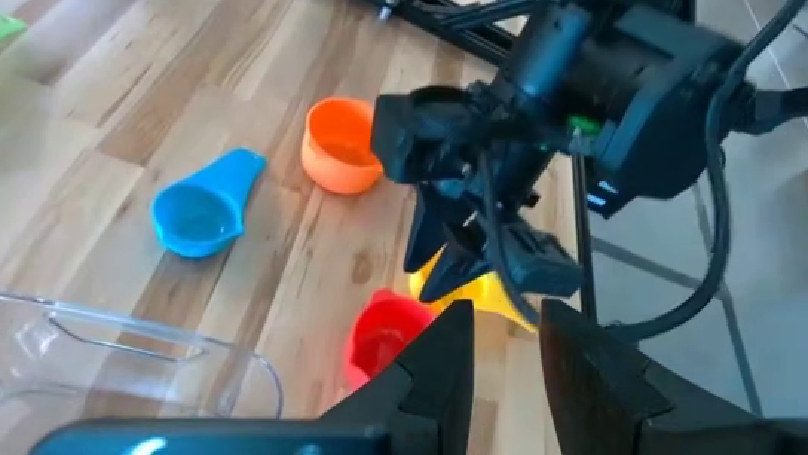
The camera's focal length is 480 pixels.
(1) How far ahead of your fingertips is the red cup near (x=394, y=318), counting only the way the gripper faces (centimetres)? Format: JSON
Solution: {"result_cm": 26.7}
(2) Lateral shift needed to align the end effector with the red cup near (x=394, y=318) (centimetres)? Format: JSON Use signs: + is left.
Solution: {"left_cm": 7.4}
